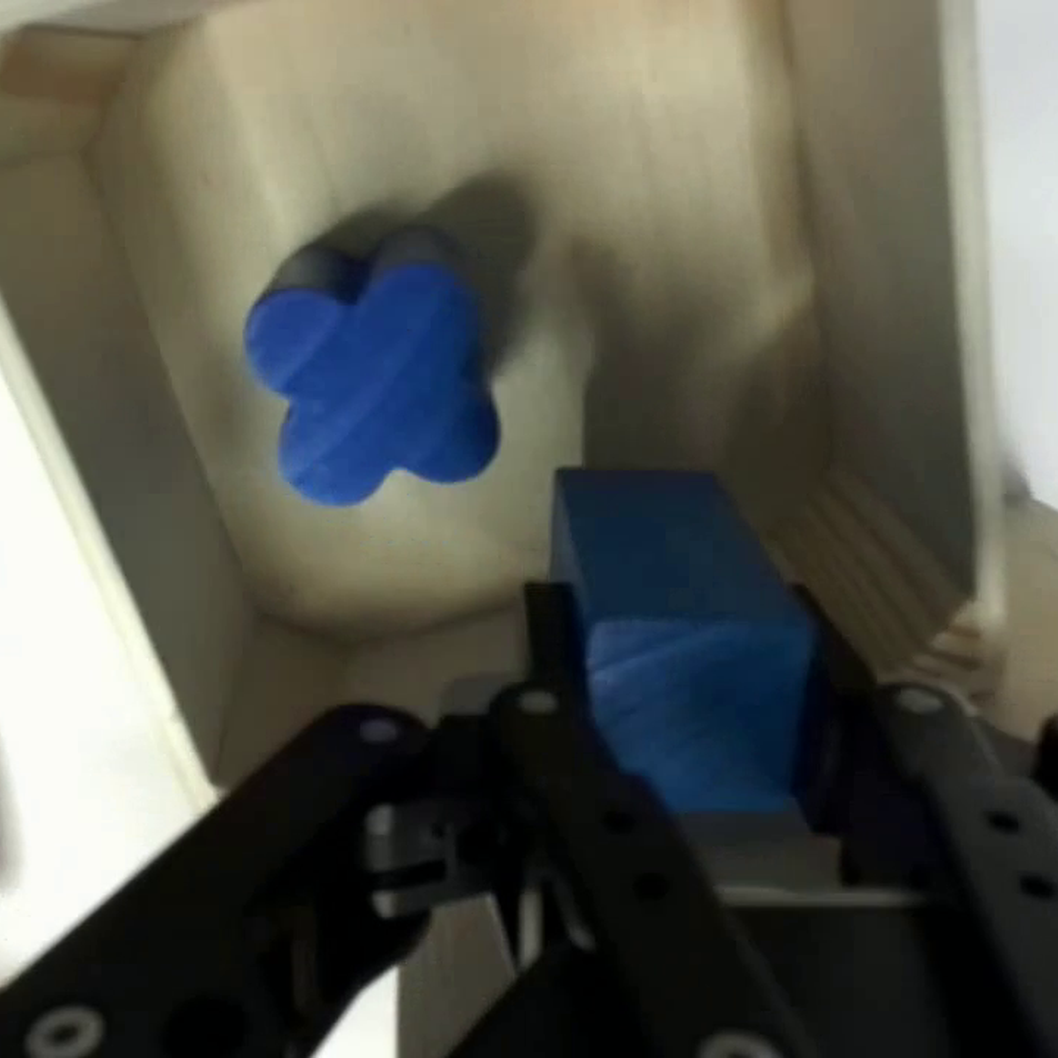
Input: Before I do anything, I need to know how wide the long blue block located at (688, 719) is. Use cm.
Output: 3.1 centimeters.
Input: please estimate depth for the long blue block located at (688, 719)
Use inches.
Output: 5.8 inches.
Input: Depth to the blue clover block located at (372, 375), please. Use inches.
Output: 6.5 inches.
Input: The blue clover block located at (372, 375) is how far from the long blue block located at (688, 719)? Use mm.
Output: 69 millimeters.
